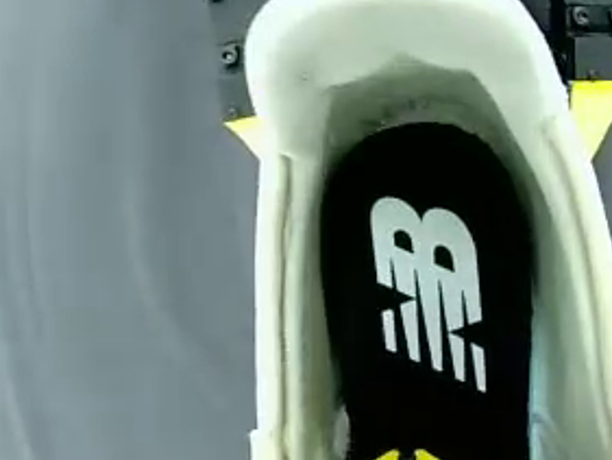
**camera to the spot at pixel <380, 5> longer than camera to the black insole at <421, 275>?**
nope

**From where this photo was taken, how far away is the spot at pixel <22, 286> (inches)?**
9.8

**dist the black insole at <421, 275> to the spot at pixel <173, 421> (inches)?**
5.9

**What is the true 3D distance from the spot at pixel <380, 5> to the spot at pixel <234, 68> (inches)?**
2.8

